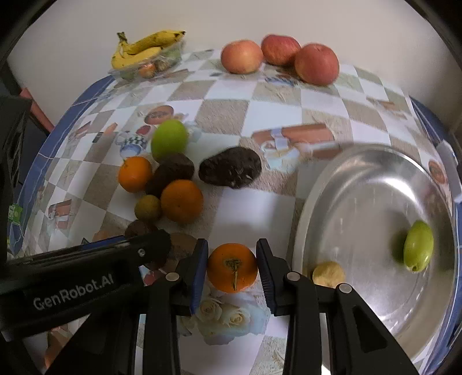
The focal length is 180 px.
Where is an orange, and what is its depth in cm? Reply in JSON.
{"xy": [182, 199], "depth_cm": 13.6}
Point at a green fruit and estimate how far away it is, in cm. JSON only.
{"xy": [170, 136], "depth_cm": 16.4}
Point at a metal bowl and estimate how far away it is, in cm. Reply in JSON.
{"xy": [363, 203], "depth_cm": 13.9}
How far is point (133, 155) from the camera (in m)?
0.20
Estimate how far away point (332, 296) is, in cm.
6.6
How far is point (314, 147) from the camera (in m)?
0.17
